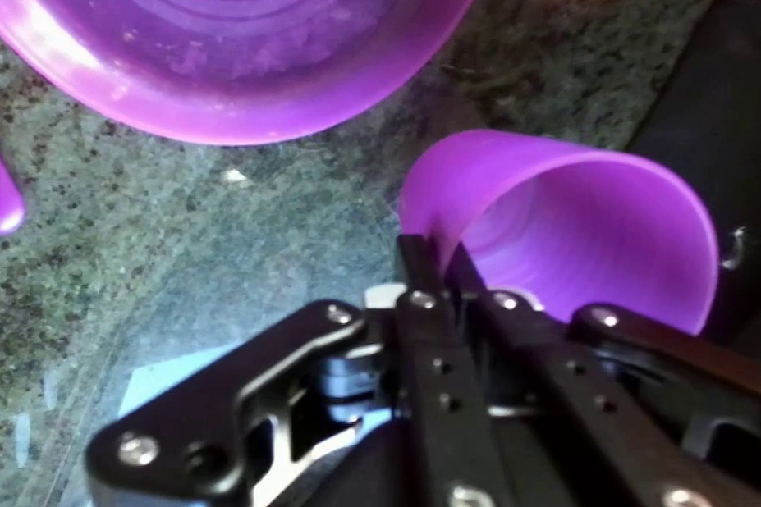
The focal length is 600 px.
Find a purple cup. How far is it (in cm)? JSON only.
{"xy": [579, 222], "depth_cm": 20.2}
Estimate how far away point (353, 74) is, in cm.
22.1
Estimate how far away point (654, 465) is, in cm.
7.4
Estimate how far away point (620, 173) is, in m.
0.171
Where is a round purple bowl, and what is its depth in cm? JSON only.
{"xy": [230, 28], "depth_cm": 21.9}
